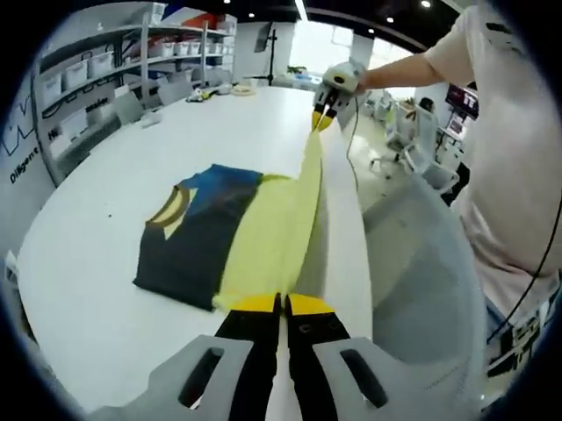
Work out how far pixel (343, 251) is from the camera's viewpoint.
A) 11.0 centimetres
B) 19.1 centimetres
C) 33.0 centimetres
C
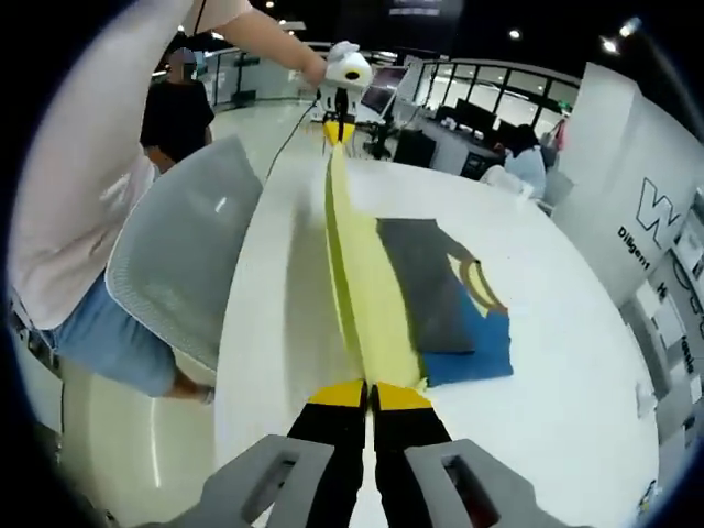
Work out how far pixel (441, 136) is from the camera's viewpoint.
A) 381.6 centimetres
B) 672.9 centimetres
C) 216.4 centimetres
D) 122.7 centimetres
C
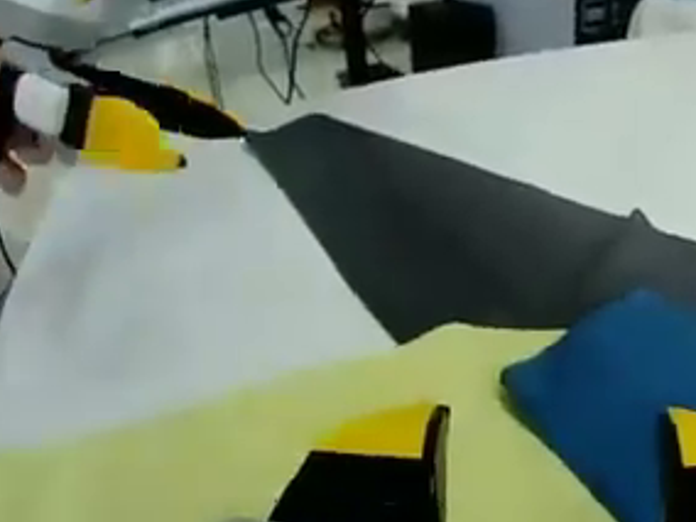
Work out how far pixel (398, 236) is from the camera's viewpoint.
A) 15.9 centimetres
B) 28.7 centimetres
B
